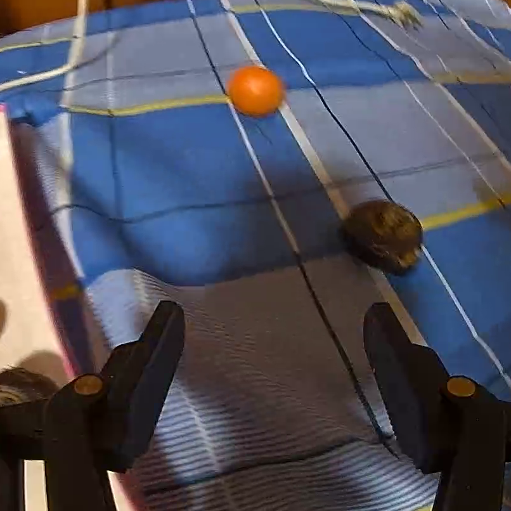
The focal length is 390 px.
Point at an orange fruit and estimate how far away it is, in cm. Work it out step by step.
Position in the image: (256, 91)
Edges: (230, 78), (280, 103)
Span in pixels = √((280 − 230)² + (103 − 78)²) = 56 px
Real span ≈ 4.1 cm
Distance from the camera = focal length × real span / span in pixels = 390 × 4.1 / 56 = 28.6 cm
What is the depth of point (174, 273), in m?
0.199
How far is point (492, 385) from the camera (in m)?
0.166
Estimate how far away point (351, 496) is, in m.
0.130
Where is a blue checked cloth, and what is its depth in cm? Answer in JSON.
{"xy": [270, 475], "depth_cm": 13.8}
